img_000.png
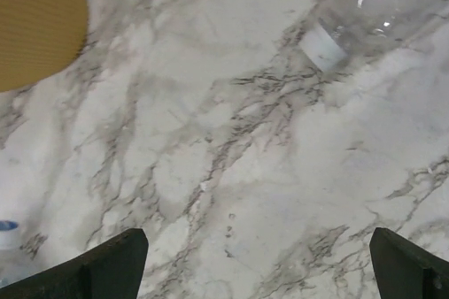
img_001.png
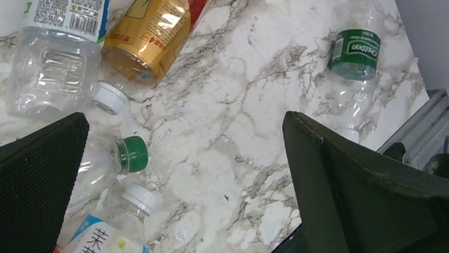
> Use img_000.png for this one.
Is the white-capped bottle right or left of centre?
right
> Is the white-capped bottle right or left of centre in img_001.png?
left
